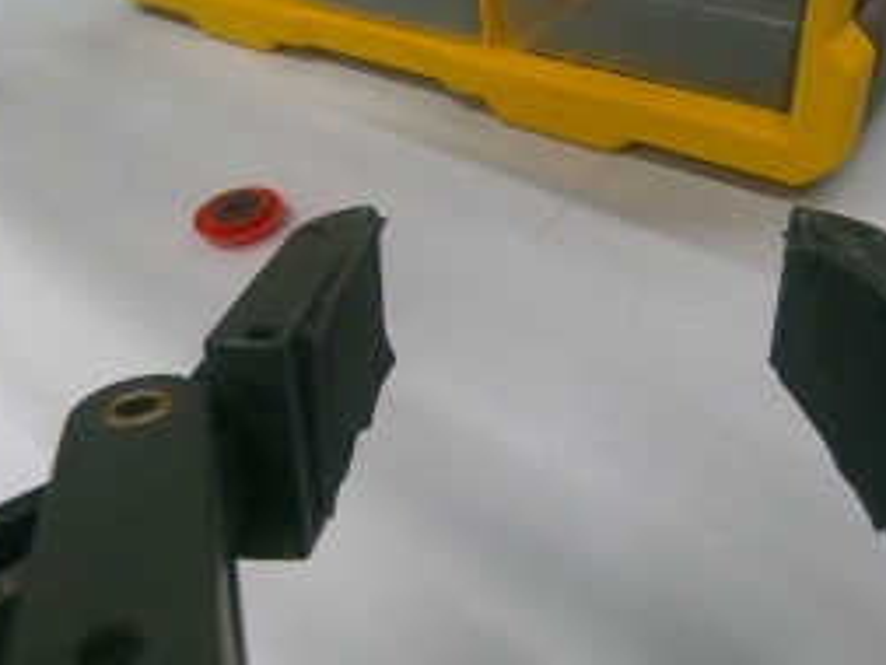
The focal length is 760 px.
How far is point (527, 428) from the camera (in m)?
0.19
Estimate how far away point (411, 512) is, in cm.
17.1
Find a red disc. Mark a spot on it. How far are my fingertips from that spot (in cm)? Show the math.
Where the fingertips would meet: at (580, 289), depth ≈ 11.2 cm
Red disc: at (236, 218), depth ≈ 25.1 cm
Ahead = object depth - fingertip depth = 25.1 - 11.2 = 13.9 cm
Right of the fingertips ≈ -10.3 cm
Down from the fingertips ≈ -1.5 cm
Distance = sqrt(ahead^2 + right^2 + down^2) = sqrt(13.9^2 + (-10.3)^2 + (-1.5)^2) = 17.4 cm
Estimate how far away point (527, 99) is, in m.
0.28
